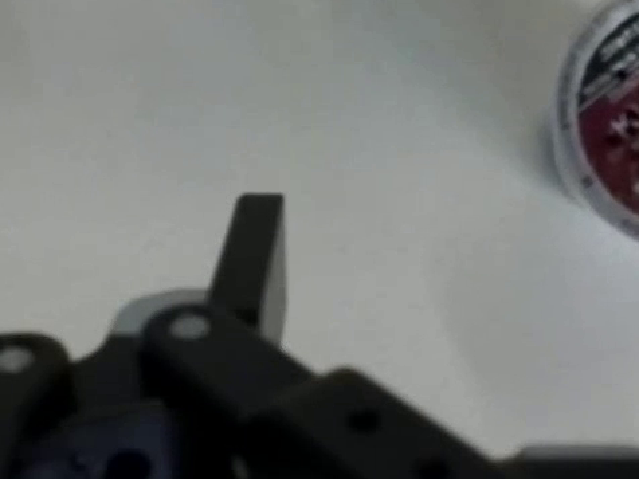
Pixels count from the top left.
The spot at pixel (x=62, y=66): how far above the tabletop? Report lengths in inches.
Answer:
0.0 inches
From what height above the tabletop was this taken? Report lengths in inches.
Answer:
8.7 inches
